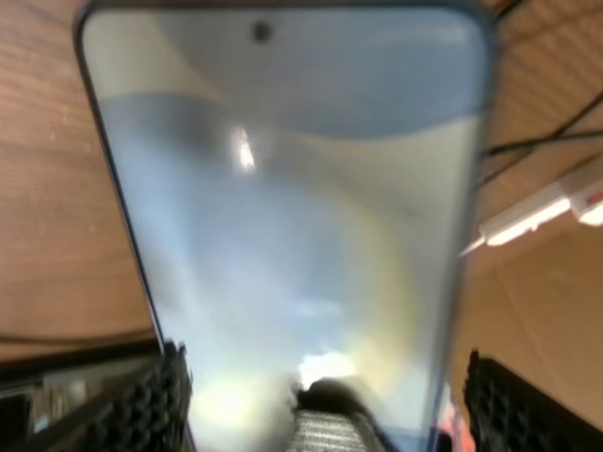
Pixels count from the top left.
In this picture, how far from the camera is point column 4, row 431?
39.2 cm
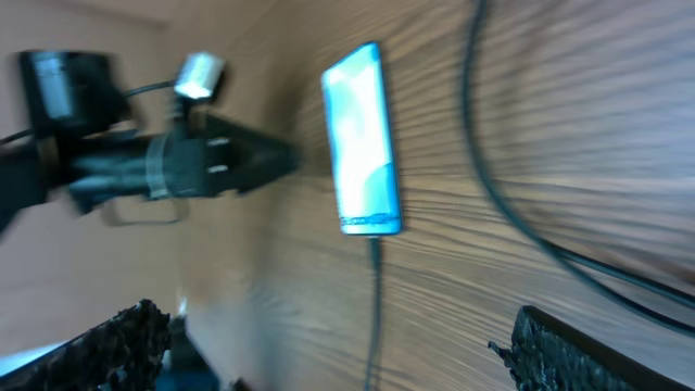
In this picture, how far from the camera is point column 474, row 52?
22.1 cm
